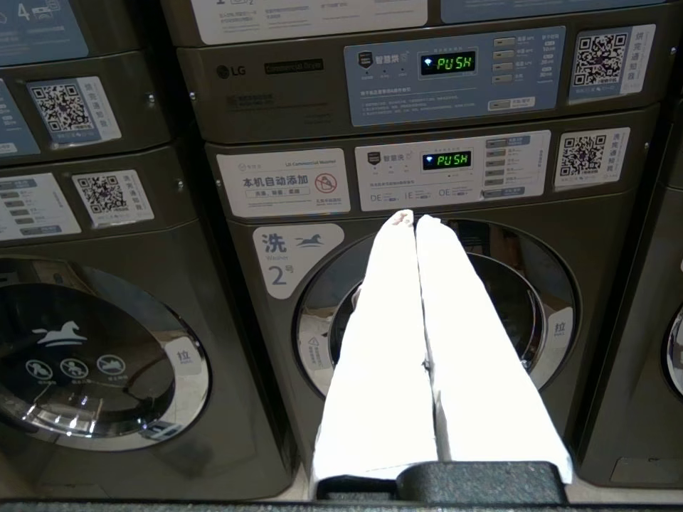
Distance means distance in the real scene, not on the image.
<question>What distance separates pixel (261, 211) from pixel (62, 58)? Answer in a sentence.</question>
<answer>The direct distance between pixel (261, 211) and pixel (62, 58) works out to 32.5 centimetres.</answer>
<question>How far off is pixel (72, 136) from whoever took this picture? Answer in a sentence.</question>
<answer>Pixel (72, 136) is at a depth of 69.5 centimetres.</answer>
<question>Depth estimate for pixel (266, 209), please. Answer in a sentence.</question>
<answer>The range from the camera to pixel (266, 209) is 74.6 centimetres.</answer>
<question>Which is the closer of the two, pixel (28, 468) or pixel (261, 211)? Answer in a sentence.</question>
<answer>When pixel (28, 468) and pixel (261, 211) are compared by distance to the camera, the closer is pixel (261, 211).</answer>
<question>Tell me: pixel (289, 294) or pixel (62, 58), which is nearer the camera? Answer in a sentence.</question>
<answer>Of pixel (289, 294) and pixel (62, 58), the lower depth value goes to pixel (62, 58).</answer>
